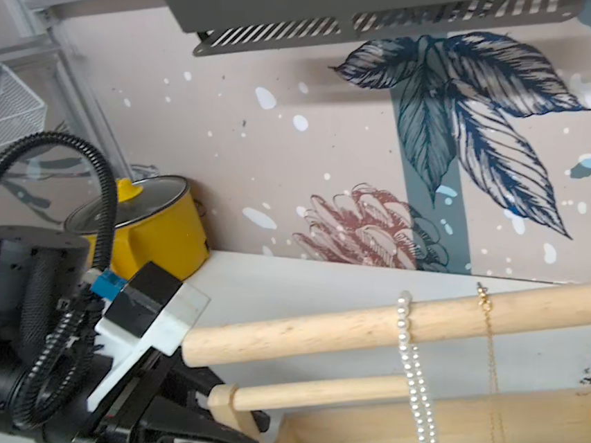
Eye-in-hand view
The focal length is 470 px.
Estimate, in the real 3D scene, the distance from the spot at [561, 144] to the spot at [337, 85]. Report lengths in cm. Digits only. 30.5
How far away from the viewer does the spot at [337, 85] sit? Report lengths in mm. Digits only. 638
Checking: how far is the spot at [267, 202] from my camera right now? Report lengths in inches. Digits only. 32.0
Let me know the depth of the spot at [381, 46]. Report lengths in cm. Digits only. 57.4
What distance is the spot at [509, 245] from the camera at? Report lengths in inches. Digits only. 23.2
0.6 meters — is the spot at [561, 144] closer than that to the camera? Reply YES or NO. YES
